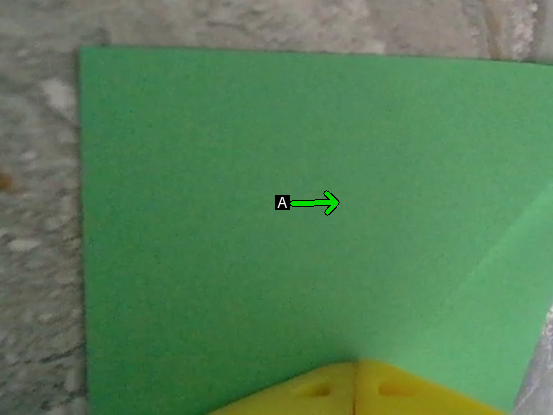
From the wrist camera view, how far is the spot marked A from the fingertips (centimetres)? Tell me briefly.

The fingertips are 4 cm from the spot marked A.

